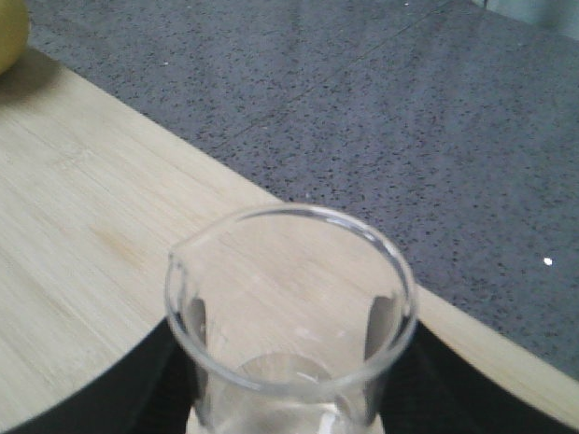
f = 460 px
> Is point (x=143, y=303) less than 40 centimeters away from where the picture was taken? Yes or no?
Yes
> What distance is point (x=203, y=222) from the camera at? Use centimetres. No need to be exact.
20
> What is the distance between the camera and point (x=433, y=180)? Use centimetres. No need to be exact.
25
